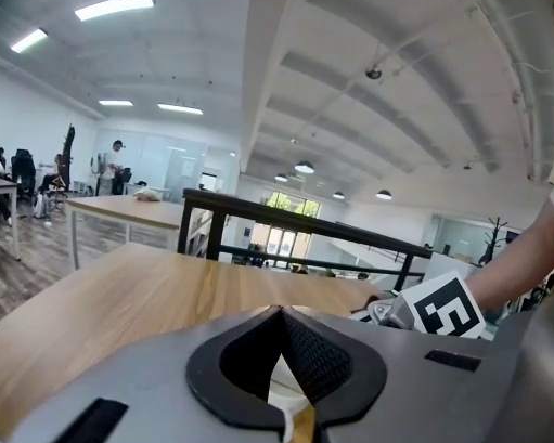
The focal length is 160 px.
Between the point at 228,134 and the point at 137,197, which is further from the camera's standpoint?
the point at 228,134

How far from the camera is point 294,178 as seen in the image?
243.28 inches

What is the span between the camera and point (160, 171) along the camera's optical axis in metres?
4.25

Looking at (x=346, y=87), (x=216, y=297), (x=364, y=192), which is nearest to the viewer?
(x=216, y=297)

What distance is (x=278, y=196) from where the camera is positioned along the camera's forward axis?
6235mm

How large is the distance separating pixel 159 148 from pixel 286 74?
4103 millimetres

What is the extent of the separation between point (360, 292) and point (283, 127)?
542.6 cm

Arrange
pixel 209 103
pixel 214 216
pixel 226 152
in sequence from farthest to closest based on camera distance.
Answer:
pixel 226 152 > pixel 209 103 > pixel 214 216

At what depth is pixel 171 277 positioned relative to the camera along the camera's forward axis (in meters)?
0.42

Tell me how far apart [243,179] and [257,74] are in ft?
16.34

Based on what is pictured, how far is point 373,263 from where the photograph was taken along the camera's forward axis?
5.63 m

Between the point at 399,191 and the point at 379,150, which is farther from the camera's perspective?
the point at 399,191

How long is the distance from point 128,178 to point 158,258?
5.29 meters

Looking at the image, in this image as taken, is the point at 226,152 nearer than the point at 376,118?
No

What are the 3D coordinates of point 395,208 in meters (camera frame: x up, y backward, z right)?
(0.501, -5.284, 4.350)

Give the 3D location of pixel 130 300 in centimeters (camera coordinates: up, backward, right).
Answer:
(-17.4, -26.8, -32.5)

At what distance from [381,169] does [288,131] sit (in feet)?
12.12

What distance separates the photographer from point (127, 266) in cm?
37.5

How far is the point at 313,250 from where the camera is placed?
22.520ft

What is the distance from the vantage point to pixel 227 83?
10.624 feet

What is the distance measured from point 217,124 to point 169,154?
174.0cm

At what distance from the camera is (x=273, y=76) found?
8.982 feet

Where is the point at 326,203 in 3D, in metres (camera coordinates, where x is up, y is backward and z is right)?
(0.763, -6.537, 2.041)
